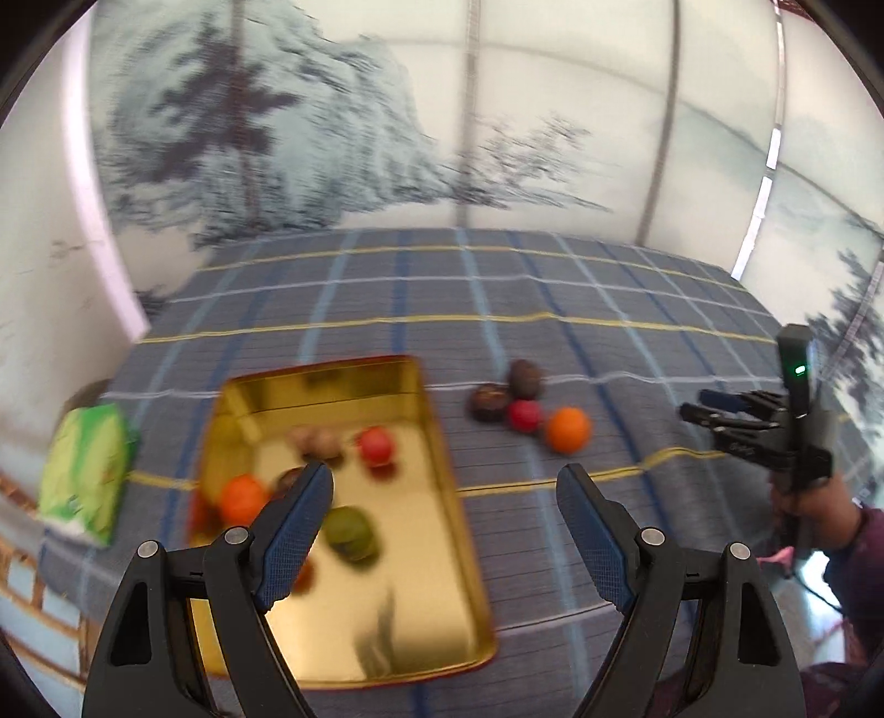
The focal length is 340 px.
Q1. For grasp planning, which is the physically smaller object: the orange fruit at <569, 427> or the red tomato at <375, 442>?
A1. the red tomato

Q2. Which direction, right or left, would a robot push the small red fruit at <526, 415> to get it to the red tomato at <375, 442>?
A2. left

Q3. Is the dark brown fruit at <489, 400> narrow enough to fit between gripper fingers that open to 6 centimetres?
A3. yes

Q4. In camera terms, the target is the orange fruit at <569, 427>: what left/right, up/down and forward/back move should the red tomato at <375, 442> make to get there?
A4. 14.9 centimetres right; 0.7 centimetres up; 1.5 centimetres forward

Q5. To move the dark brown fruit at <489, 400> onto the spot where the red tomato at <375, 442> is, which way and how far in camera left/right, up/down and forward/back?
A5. 8.8 centimetres left; 2.8 centimetres down; 4.7 centimetres back

